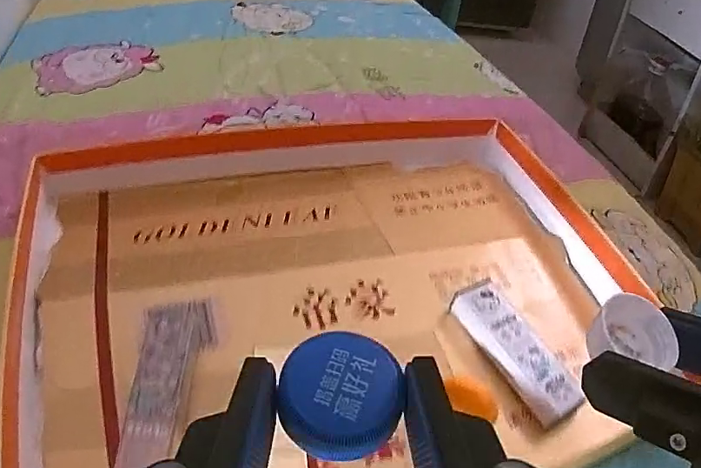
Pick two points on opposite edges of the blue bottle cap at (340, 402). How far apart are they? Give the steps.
Real size ≈ 3.0 cm
Edges: (340, 331), (340, 461)
Size in pixels = 461 - 331 = 130 px
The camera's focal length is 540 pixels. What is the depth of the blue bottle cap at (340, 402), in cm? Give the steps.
Depth = focal length * real size / size in pixels = 540 * 3.0 / 130 = 12.5 cm
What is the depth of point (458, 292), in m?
0.249
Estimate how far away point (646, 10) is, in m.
1.204
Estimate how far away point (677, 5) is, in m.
1.099
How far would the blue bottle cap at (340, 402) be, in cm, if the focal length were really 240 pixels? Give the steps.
Depth = focal length * real size / size in pixels = 240 * 3.0 / 130 = 5.5 cm
